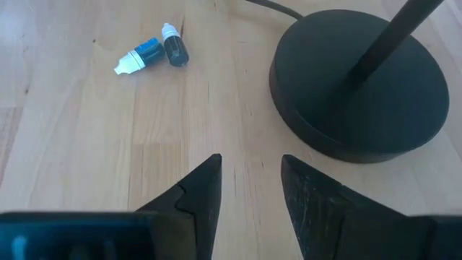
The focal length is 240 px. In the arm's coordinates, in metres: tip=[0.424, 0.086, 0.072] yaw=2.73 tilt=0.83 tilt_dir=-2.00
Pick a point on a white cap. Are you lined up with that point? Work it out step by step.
White cap: at (131, 62)
Where the gripper would land if lowered straight down: (241, 200)
Error right in the image ≈ -0.099 m
Error up in the image ≈ 0.115 m
Image right, in the arm's axes = (cos(yaw), sin(yaw)) = (cos(2.73), sin(2.73)) = (-0.916, 0.400)
Image up, in the arm's axes = (-sin(yaw), cos(yaw)) = (-0.400, -0.916)
Move = error right · image right + error up · image up = -0.099 · (-0.916, 0.400) + 0.115 · (-0.400, -0.916) = (0.045, -0.145) m
Target = tip + move = (0.424, 0.086) + (0.045, -0.145) = (0.469, -0.059) m
Length of the move = √(0.045² + (-0.145)²) = 0.152 m
Lined up (within 0.02 m)? 0.152 ≥ 0.02, so no
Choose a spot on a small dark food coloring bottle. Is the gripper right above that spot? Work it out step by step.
Small dark food coloring bottle: at (174, 45)
Where the gripper would land if lowered straight down: (241, 200)
Error right in the image ≈ -0.061 m
Error up in the image ≈ 0.133 m
Image right, in the arm's axes = (cos(yaw), sin(yaw)) = (cos(2.73), sin(2.73)) = (-0.916, 0.400)
Image up, in the arm's axes = (-sin(yaw), cos(yaw)) = (-0.400, -0.916)
Move = error right · image right + error up · image up = -0.061 · (-0.916, 0.400) + 0.133 · (-0.400, -0.916) = (0.003, -0.146) m
Target = tip + move = (0.424, 0.086) + (0.003, -0.146) = (0.427, -0.060) m
Length of the move = √(0.003² + (-0.146)²) = 0.146 m
Lined up (within 0.02 m)? 0.146 ≥ 0.02, so no
